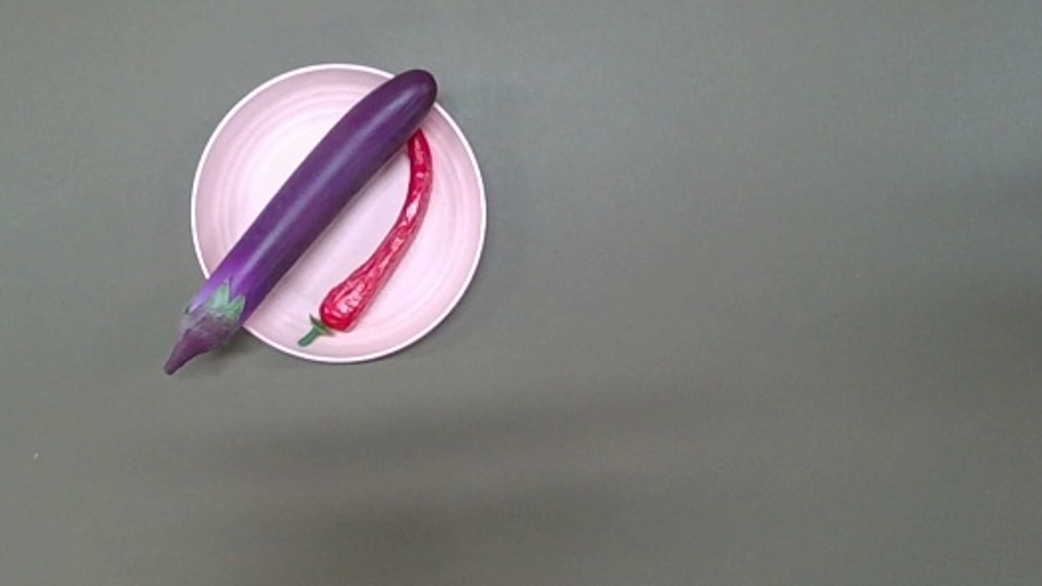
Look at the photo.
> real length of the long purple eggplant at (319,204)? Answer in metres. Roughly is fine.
Probably 0.25 m.
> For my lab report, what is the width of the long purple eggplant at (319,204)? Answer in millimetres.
Around 35 mm, I'd say.
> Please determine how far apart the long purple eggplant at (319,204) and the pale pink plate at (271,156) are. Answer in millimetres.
About 81 mm apart.
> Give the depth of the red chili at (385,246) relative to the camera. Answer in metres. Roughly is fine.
The camera is 0.52 m from the red chili at (385,246).
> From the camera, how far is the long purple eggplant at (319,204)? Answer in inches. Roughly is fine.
19 in or so.
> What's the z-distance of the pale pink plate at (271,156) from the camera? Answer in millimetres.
Depth: 529 mm.
